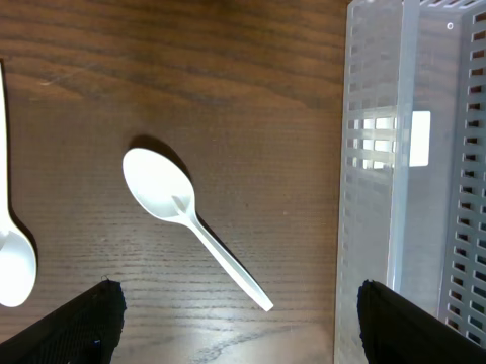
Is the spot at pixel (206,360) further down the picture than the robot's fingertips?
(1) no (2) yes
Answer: (2)
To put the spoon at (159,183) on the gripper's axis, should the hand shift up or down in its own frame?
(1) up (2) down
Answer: (2)
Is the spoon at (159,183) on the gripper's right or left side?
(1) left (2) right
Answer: (1)
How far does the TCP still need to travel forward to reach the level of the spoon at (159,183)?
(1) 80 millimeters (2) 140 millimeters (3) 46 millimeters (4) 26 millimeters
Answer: (2)
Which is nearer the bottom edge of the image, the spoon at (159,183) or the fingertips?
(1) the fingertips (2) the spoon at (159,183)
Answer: (1)
